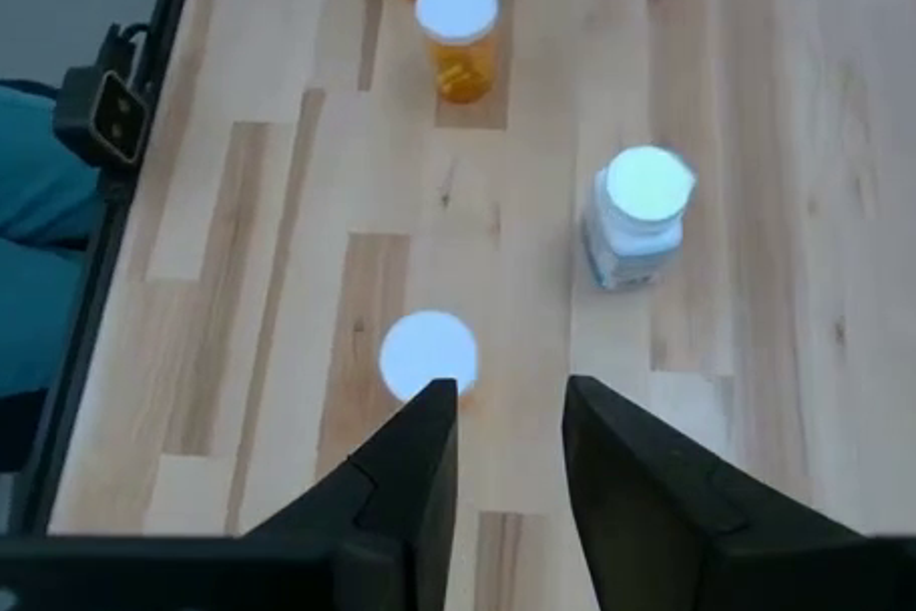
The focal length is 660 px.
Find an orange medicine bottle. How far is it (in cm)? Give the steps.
Pixel: (456, 3)
Opposite edges: (426, 37), (493, 37)
Apparent span = 493 - 426 = 67 px
Actual span ≈ 3.8 cm
Distance from the camera = focal length * actual span / apparent span = 660 * 3.8 / 67 = 37.4 cm
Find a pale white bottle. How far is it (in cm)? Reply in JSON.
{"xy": [639, 191], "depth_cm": 29.9}
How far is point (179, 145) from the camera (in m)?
0.425
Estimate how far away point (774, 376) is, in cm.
35.1
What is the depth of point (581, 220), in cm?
38.7
